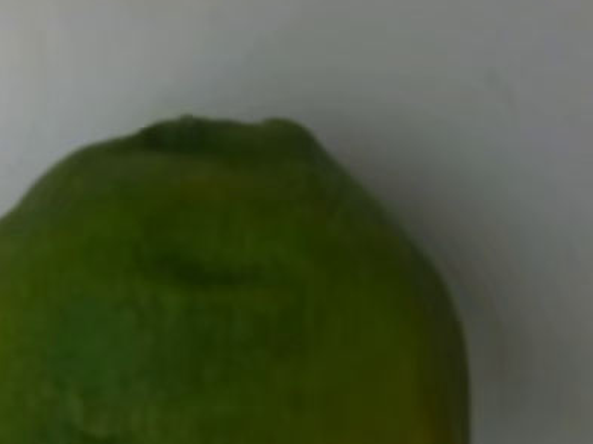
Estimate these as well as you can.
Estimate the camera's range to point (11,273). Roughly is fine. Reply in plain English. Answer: Seen from the camera, point (11,273) lies at a depth of 9 cm.
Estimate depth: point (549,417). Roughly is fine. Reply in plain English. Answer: The camera sees point (549,417) at a depth of 15 cm.
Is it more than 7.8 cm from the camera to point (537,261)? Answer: Yes.
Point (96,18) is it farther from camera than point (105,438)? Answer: Yes.
